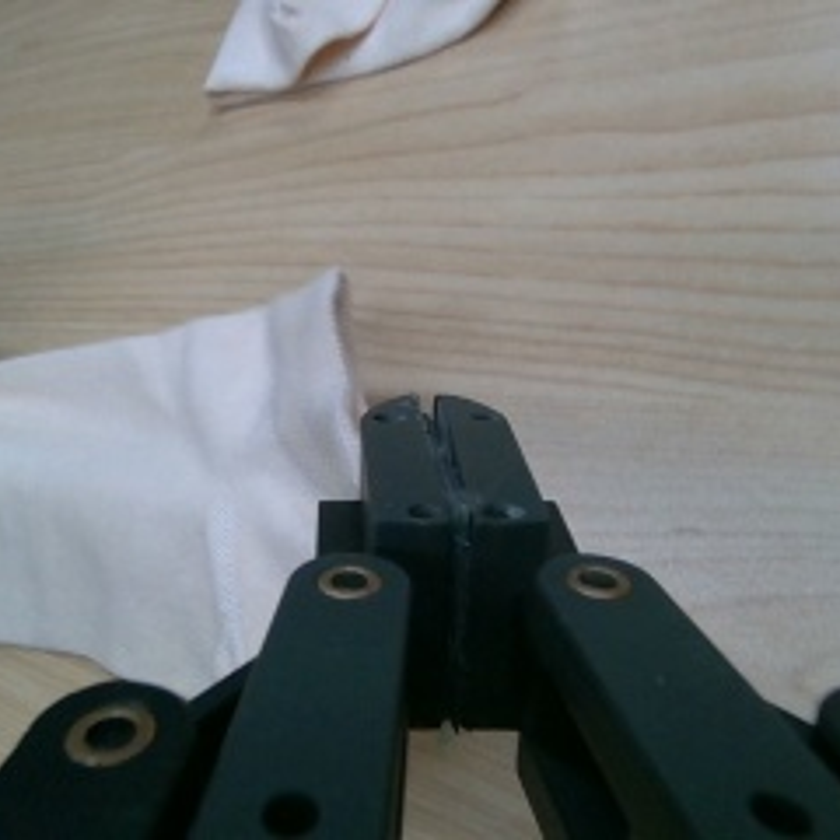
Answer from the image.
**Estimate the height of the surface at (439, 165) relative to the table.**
0 millimeters

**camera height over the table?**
127 millimeters

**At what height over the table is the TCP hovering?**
35 millimeters

